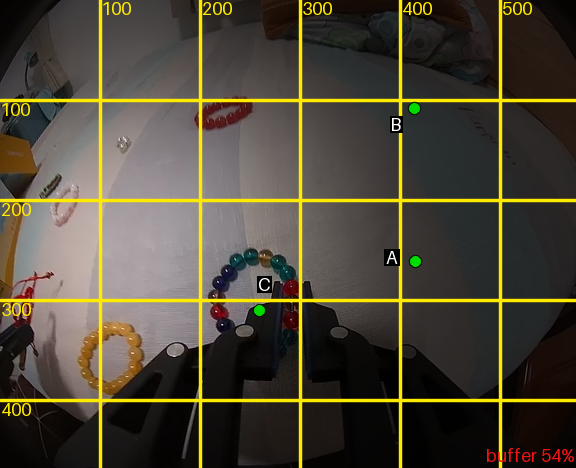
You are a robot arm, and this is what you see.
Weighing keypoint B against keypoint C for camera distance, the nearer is keypoint C.
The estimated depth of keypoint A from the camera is 0.135 m.
